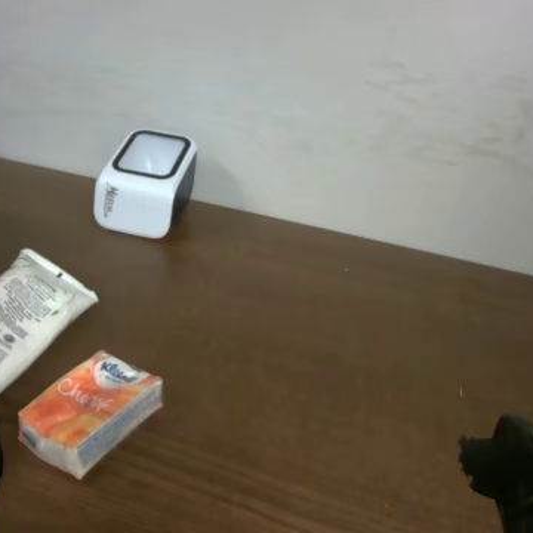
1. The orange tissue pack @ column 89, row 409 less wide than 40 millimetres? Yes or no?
No
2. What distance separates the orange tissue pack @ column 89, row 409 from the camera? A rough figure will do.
The depth of the orange tissue pack @ column 89, row 409 is 283 millimetres.
